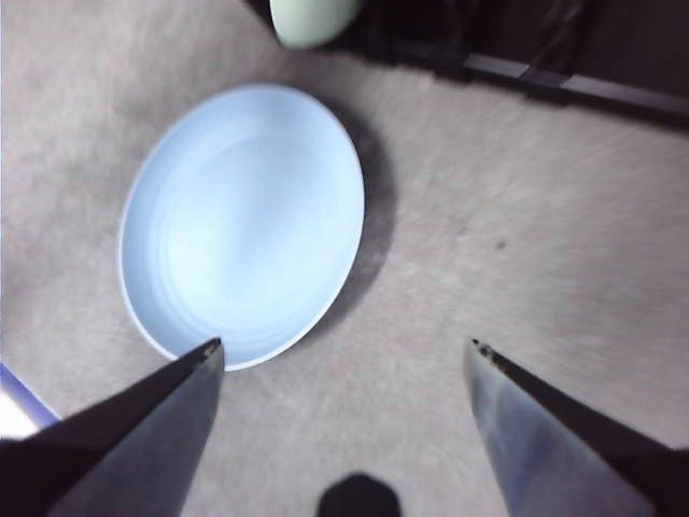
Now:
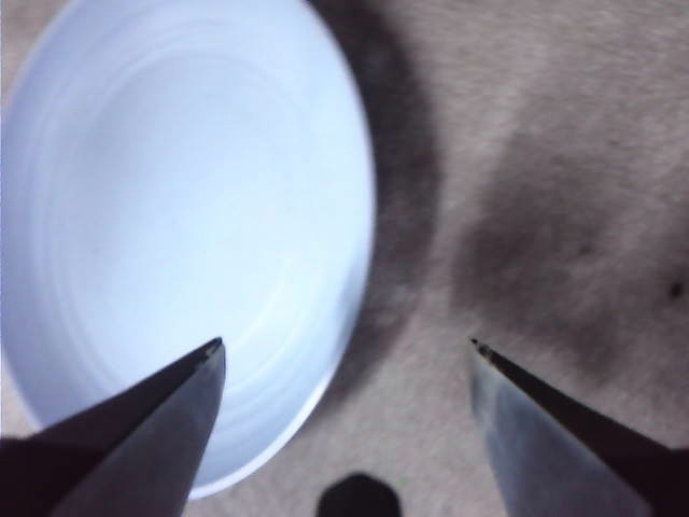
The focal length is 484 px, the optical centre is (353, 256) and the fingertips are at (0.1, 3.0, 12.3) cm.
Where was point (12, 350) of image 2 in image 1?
[137, 305]
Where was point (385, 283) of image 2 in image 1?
[368, 251]
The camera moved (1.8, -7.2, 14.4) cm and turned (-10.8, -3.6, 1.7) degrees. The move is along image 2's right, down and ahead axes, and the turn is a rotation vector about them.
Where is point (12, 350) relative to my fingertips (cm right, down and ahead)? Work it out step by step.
In image 1: (137, 305)
Lens distortion: small
Without the rotation = (137, 305) rotated by (10.8, 3.6, -1.7) degrees = (173, 219)
Shift in x = 173 − 12 = 161 px
Pixels from centre = 173 − 353 = -180 px
Depth = (focal length × move right − pixels from centre × move ahead) ÷ shift = (484 × 1.8 − (-180) × 14.4) ÷ 161 = (871.2 − (-2592)) ÷ 161 = 3463.2 ÷ 161 = 21.5 cm
Right of the camera = (x − centre x) × depth ÷ focal length = (12 − 353) × 21.5 ÷ 484 = -15.1 cm
Down from the camera = (y − centre y) × depth ÷ focal length = (350 − 256) × 21.5 ÷ 484 = 4.2 cm
From the fingertips = (right, down, depth) − fingertips = (-15.1, 4.2, 21.5) − (0.1, 3.0, 12.3) = (-15.2, 1.2, 9.2) cm
Between the fingers? no
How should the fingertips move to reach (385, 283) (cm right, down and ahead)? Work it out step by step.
In image 1: (368, 251)
Lens distortion: small
Without the rotation = (368, 251) rotated by (10.8, 3.6, -1.7) degrees = (398, 157)
Shift in y = 157 − 283 = -126 px
Pixels from centre = 157 − 256 = -99 px
Depth = (focal length × move down − pixels from centre × move ahead) ÷ shift = (484 × (-7.2) − (-99) × 14.4) ÷ (-126) = (-3484.8 − (-1425.6)) ÷ (-126) = -2059.2 ÷ (-126) = 16.3 cm
Right of the camera = (x − centre x) × depth ÷ focal length = (385 − 353) × 16.3 ÷ 484 = 1.1 cm
Down from the camera = (y − centre y) × depth ÷ focal length = (283 − 256) × 16.3 ÷ 484 = 0.9 cm
From the fingertips = (right, down, depth) − fingertips = (1.1, 0.9, 16.3) − (0.1, 3.0, 12.3) = (1.0, -2.1, 4.0) cm
Between the fingers? no
